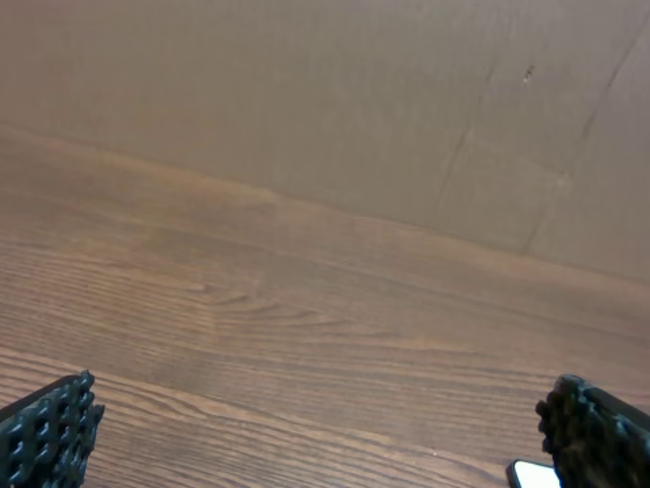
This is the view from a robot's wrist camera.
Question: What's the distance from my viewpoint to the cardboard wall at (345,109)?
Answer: Estimated at 22.5 inches.

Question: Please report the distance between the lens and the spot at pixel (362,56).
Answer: Its depth is about 21.3 inches.

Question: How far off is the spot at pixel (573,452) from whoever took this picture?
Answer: Estimated at 3.5 inches.

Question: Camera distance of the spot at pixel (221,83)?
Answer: Maybe 22.1 inches.

